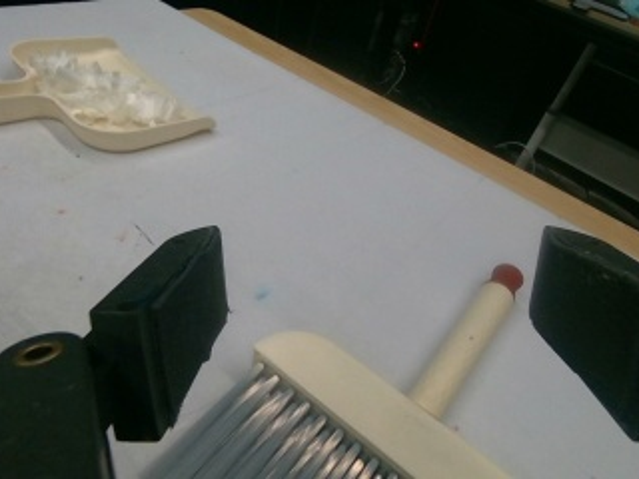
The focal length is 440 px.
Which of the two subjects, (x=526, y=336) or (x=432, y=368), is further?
(x=526, y=336)

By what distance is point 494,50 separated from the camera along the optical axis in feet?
5.275

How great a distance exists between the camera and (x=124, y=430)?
0.069 meters

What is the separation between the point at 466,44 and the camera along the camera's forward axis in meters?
1.697

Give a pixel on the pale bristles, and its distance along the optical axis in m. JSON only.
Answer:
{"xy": [266, 436], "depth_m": 0.190}

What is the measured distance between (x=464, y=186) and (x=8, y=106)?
375 millimetres

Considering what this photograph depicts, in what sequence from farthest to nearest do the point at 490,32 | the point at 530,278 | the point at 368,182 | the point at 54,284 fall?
the point at 490,32 → the point at 368,182 → the point at 530,278 → the point at 54,284

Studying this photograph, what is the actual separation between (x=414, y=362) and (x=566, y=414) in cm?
9.2

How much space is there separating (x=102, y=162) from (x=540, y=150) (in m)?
1.611

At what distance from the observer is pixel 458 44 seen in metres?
1.725

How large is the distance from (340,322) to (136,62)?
0.361m

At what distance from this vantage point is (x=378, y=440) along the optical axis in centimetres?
18.7

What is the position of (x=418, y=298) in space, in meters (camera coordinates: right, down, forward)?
(0.066, 0.039, 0.284)

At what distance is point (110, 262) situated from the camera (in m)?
0.259

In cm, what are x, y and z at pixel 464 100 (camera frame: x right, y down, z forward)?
(61.0, -58.3, 178.4)

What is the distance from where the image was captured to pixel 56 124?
13.73 inches

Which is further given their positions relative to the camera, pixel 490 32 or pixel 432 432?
pixel 490 32

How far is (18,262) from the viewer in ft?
0.811
